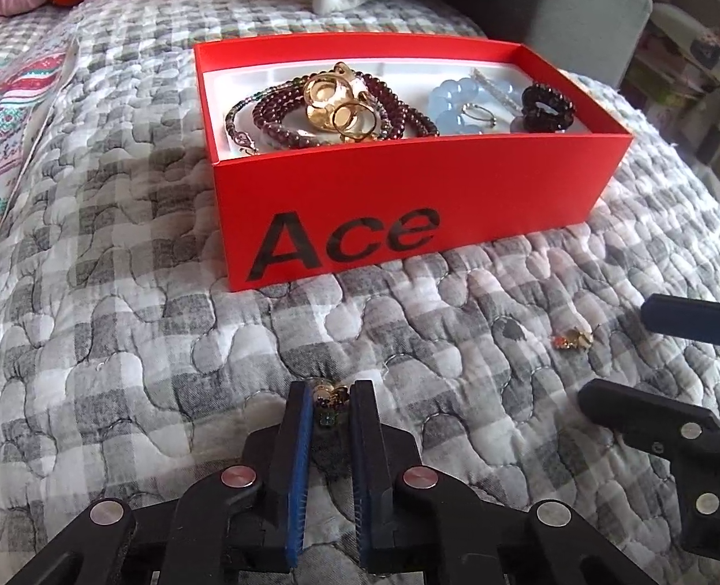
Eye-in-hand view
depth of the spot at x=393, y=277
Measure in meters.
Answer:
The depth is 0.166 m.
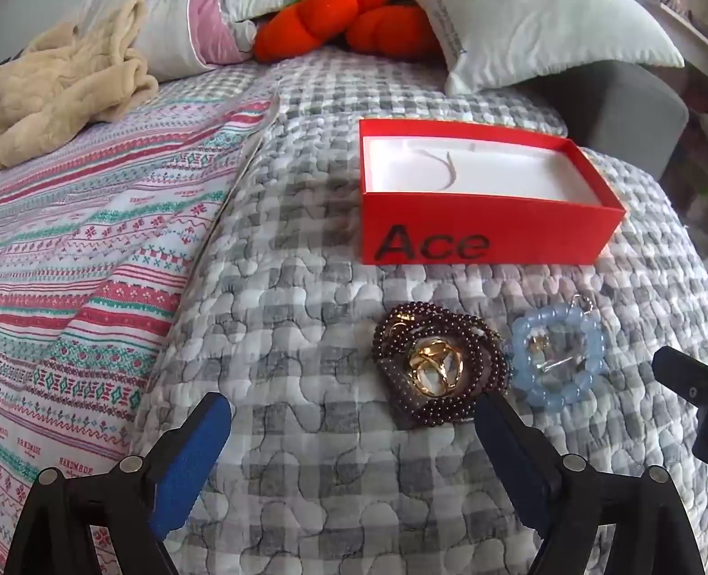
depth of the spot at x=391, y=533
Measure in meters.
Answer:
The depth is 0.119 m.
